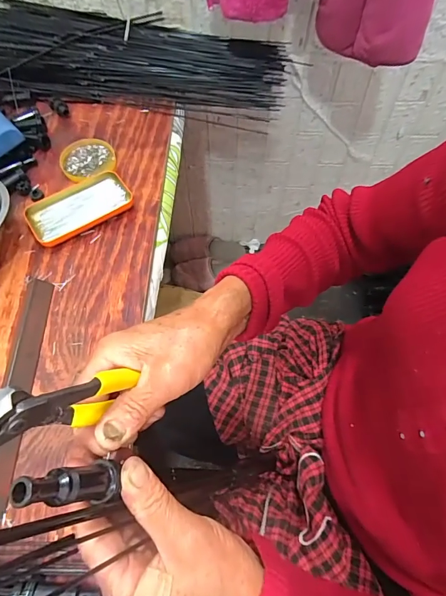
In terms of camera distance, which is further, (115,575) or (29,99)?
(29,99)

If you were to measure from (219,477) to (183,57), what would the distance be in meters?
0.803

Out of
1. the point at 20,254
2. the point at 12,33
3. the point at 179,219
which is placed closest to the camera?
the point at 20,254

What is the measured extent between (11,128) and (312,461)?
0.618 m

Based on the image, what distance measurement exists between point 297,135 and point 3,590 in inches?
42.17

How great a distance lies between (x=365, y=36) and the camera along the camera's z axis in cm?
56.2

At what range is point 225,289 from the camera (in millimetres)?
292

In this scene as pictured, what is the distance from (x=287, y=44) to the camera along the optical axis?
0.810m

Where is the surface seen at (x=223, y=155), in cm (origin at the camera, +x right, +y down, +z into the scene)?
(0.3, -41.6, 108.7)

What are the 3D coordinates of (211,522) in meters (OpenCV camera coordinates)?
(-0.007, 0.137, 0.228)

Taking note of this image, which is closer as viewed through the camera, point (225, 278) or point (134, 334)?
point (134, 334)

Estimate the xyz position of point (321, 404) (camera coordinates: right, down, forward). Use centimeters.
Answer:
(12.9, 14.0, 48.9)

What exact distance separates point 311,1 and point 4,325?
831 millimetres

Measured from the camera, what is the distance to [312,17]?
776 mm

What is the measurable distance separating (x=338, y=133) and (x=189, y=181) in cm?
47.1

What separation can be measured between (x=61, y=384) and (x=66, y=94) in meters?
0.534

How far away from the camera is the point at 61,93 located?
67.5 cm

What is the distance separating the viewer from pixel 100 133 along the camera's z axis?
633mm

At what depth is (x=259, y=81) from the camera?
724mm

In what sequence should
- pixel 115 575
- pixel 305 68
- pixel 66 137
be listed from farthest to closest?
pixel 305 68 > pixel 66 137 > pixel 115 575

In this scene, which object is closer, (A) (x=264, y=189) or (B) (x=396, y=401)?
(B) (x=396, y=401)

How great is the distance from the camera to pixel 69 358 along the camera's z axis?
1.467ft

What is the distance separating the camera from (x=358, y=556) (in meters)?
0.433
